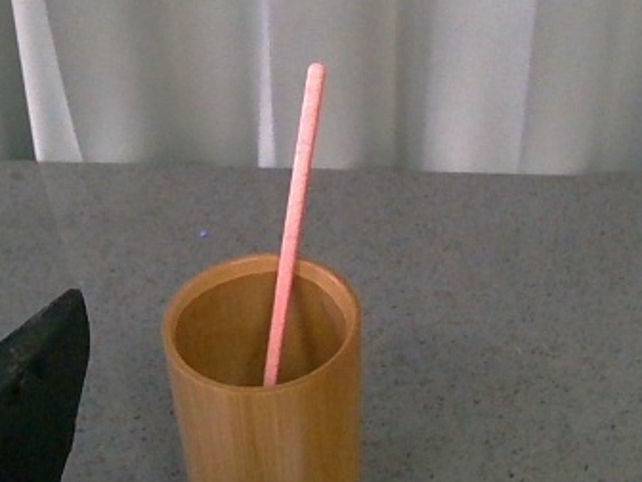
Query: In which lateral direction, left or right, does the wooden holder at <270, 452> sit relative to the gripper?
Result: Left
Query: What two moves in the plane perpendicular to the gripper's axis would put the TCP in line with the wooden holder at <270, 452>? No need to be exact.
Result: Left 1 inch; down 7 inches
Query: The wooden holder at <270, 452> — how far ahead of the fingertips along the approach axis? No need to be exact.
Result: Around 5 inches
